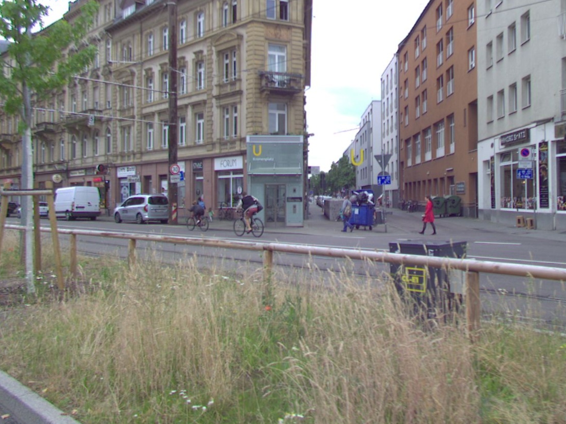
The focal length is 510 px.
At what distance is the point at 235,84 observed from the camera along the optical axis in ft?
105

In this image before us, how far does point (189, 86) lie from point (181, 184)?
789cm

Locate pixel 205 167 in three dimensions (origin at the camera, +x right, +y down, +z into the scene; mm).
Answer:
(-5089, -2931, 34703)

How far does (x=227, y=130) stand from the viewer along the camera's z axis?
33.9 metres

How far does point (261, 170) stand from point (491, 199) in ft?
45.2

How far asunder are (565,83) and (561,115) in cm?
128

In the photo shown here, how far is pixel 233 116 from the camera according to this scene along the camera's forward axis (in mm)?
33046

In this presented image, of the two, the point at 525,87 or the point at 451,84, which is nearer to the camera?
the point at 525,87

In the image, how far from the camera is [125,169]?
43.0 meters

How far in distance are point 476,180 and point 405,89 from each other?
23.5m

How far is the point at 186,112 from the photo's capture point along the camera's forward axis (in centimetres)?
3650

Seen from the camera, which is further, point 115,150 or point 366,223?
point 115,150

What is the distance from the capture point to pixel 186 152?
36.6m

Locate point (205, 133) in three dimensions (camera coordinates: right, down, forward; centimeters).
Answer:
(-516, -517, 3488)

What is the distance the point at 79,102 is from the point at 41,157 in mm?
11197

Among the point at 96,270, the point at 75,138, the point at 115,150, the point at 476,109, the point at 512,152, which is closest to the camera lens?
the point at 96,270

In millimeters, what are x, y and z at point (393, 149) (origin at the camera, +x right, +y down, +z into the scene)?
(13079, -7163, 58929)

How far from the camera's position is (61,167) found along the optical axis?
53.0 metres

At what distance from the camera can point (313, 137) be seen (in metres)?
32.8

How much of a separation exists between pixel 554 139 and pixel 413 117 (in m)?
28.6

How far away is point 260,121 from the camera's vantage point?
102 ft

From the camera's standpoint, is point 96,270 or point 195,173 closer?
point 96,270

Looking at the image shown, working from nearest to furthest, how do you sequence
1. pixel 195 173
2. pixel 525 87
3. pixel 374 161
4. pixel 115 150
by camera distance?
pixel 525 87
pixel 195 173
pixel 115 150
pixel 374 161
